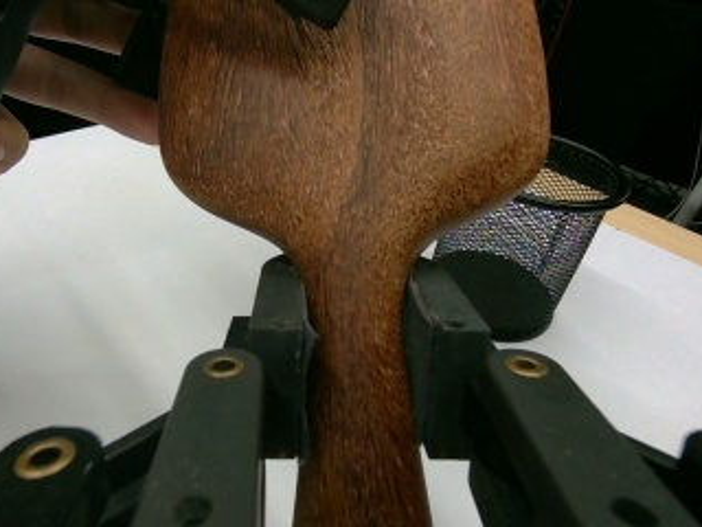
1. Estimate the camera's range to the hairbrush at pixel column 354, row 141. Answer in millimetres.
~78 millimetres
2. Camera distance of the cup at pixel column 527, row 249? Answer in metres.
~0.249 metres
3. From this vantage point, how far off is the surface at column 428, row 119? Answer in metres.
~0.078 metres
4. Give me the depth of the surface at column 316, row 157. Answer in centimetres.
~7.8 centimetres
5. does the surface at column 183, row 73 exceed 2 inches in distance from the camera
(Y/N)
Y
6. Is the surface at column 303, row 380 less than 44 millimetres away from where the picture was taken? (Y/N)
N
